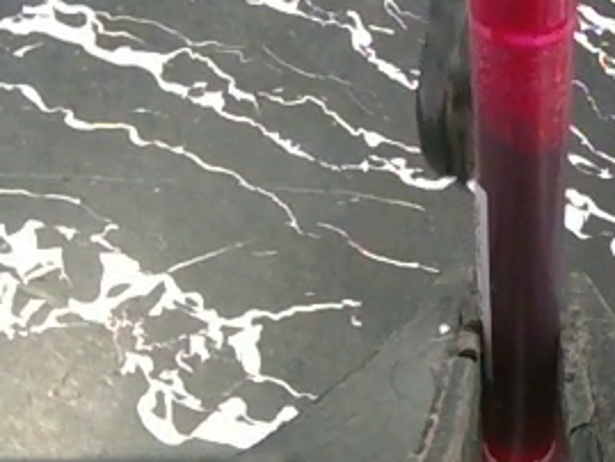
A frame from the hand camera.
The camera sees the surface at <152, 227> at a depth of 39.6 cm.
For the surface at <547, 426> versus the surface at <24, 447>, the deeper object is the surface at <24, 447>.
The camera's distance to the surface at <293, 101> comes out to 43.9 cm.
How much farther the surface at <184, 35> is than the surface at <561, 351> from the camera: 33.2 cm.
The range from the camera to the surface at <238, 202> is 40.9 cm.
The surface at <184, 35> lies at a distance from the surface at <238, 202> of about 8.4 cm.
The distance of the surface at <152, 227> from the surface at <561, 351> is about 29.7 cm.
